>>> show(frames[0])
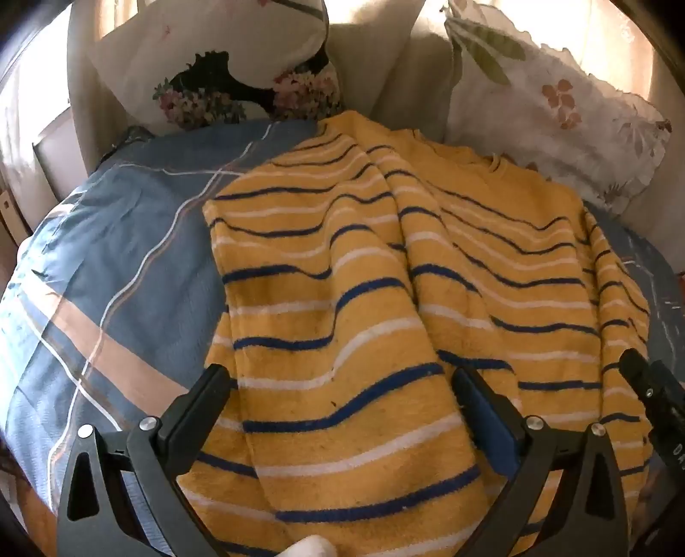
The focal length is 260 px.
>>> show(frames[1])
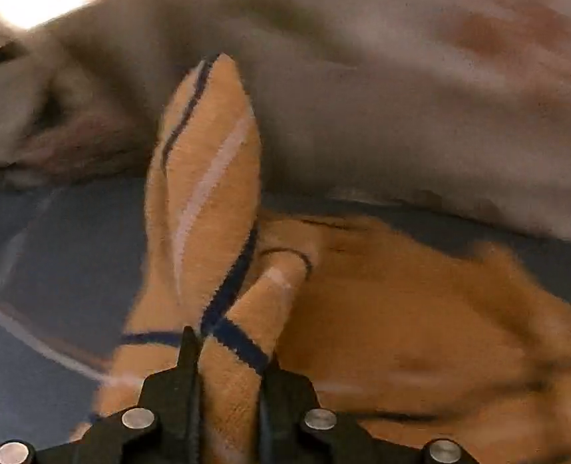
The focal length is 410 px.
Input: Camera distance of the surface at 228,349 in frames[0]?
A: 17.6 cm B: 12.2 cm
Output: B
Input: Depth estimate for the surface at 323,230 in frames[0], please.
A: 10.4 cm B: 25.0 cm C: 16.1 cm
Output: C
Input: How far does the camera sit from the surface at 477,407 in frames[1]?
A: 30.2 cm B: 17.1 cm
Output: B
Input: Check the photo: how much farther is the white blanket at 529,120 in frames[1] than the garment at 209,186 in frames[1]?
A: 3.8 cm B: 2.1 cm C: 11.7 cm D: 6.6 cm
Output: D
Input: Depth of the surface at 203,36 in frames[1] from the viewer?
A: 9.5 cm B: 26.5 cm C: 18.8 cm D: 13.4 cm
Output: B
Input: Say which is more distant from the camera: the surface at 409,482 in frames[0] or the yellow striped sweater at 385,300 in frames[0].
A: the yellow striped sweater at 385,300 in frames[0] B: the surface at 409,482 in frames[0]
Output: A
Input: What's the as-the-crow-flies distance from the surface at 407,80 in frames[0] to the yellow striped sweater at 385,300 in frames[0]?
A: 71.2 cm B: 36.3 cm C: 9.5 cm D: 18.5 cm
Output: B
